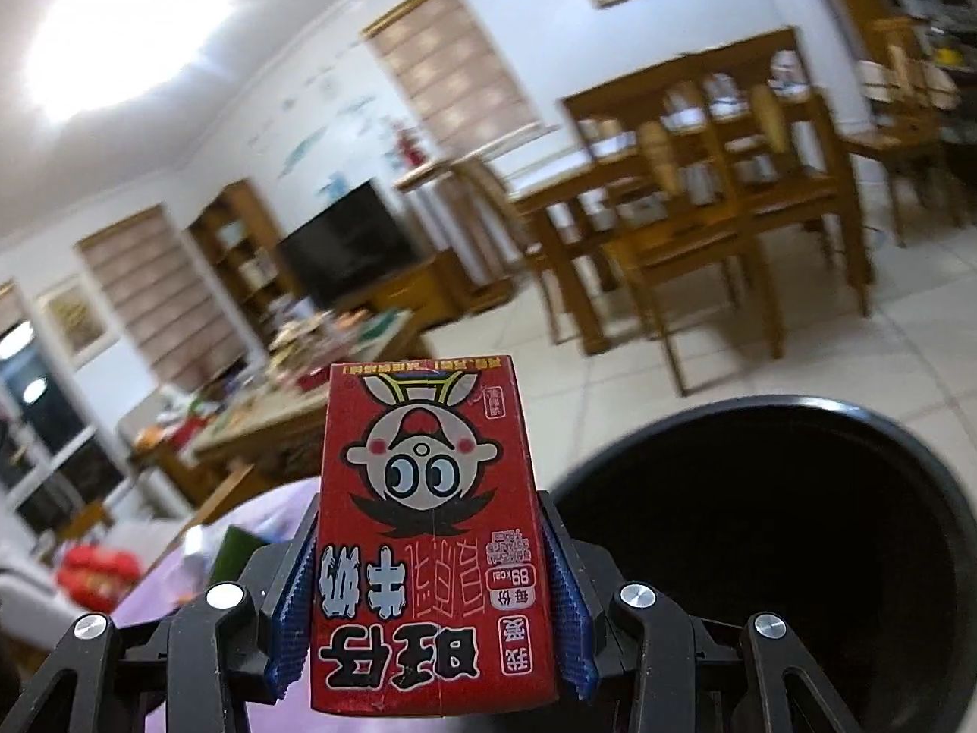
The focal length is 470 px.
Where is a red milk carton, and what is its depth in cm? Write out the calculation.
Location: (431, 541)
Endpoints: (316, 546), (541, 531)
Apparent size = √((541 − 316)² + (546 − 531)²) = 225 px
Actual size ≈ 5.0 cm
Depth = focal length × actual size / apparent size = 470 × 5.0 / 225 = 10.4 cm
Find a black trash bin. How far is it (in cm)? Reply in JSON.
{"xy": [802, 533], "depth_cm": 24.9}
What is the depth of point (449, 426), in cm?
11.6
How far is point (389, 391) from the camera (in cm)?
12.2
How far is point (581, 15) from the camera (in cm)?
230.6
